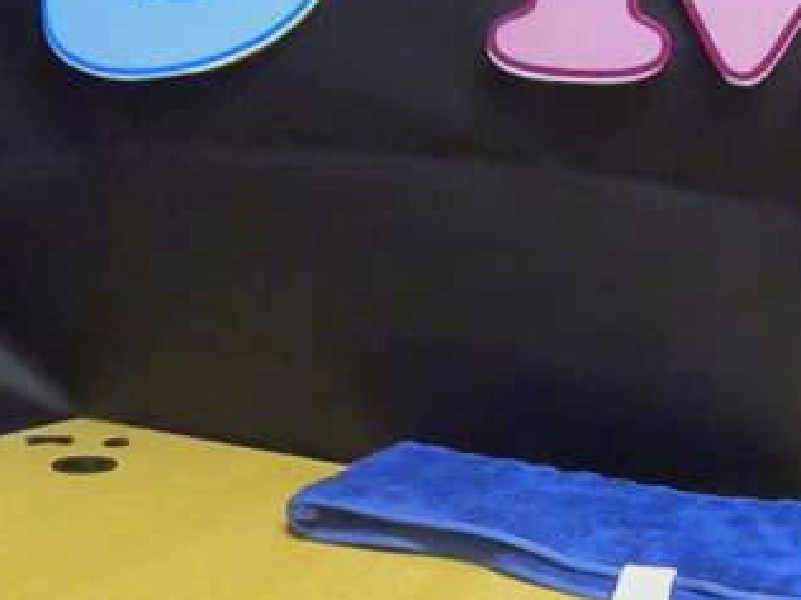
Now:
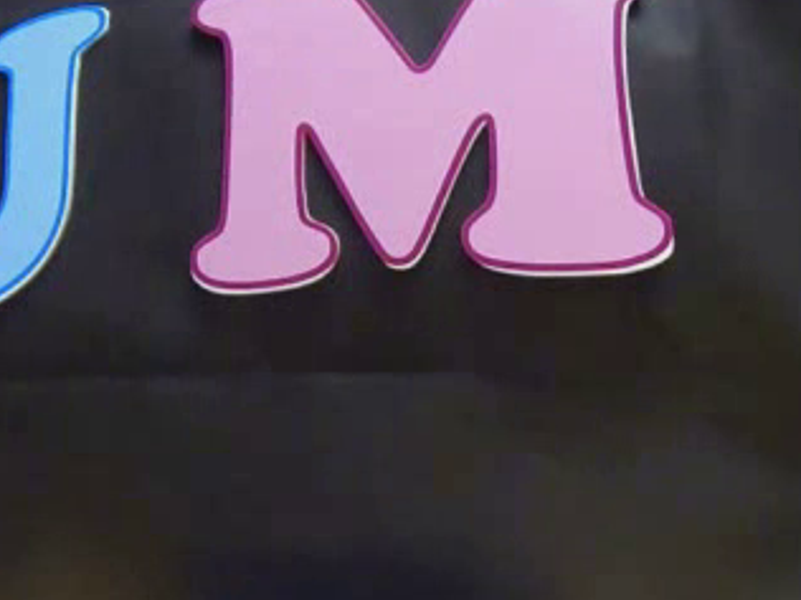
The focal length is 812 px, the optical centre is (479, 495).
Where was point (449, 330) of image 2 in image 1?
[772, 164]
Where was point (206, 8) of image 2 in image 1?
out of view
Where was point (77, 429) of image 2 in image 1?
[314, 211]
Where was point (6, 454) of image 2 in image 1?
[218, 233]
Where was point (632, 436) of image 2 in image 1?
out of view
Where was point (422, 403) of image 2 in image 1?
[736, 235]
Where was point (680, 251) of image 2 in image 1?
out of view
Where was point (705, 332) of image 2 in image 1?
out of view
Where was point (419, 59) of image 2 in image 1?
out of view
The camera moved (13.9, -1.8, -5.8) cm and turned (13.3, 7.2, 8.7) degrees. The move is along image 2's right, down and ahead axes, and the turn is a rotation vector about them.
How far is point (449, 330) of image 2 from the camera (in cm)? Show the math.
Same point in image 1: (772, 164)
Lens distortion: too large to triangulate
Depth ≈ 64.7 cm
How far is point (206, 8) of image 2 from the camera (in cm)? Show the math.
Same point in image 1: out of view, so can't triangulate
Depth ≈ 60.0 cm
